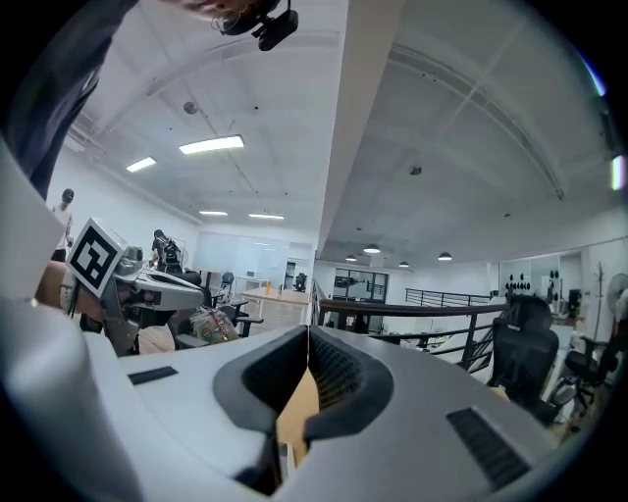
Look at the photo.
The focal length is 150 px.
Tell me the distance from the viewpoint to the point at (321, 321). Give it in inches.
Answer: 37.8 in
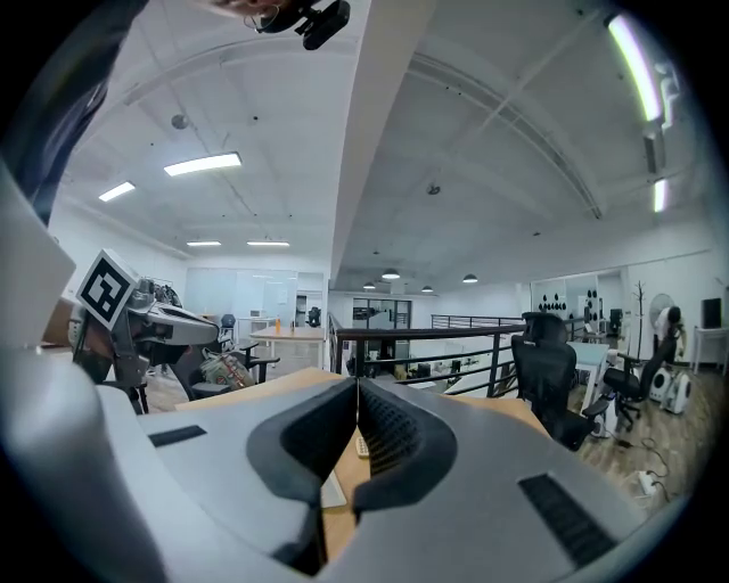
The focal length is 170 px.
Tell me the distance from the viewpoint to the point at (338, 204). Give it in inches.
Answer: 61.0 in
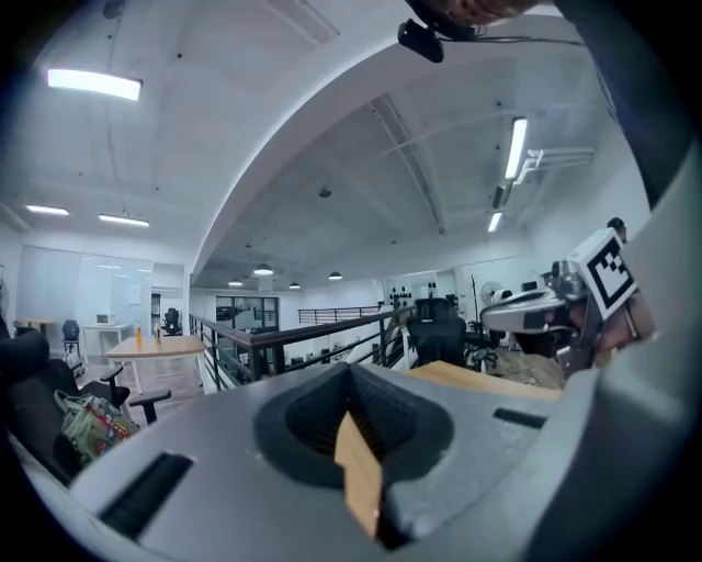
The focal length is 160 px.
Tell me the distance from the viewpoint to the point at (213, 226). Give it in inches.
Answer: 63.8 in
